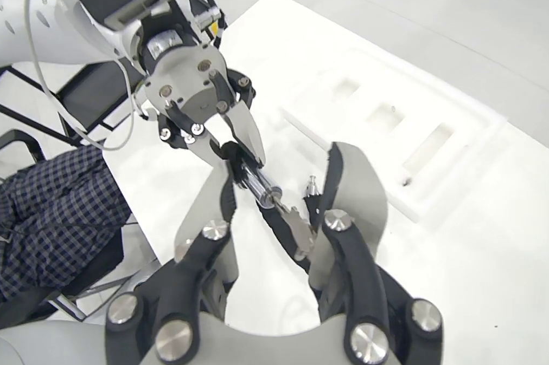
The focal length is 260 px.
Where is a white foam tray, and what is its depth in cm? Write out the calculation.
Position in the image: (418, 129)
Opposite edges: (329, 66), (462, 172)
Span in pixels = √((462 - 329)² + (172 - 66)²) = 170 px
Real span ≈ 29.2 cm
Distance from the camera = focal length · real span / span in pixels = 260 · 29.2 / 170 = 44.7 cm
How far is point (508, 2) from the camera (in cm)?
105.8
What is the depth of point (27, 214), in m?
0.66
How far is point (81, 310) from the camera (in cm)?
79.0
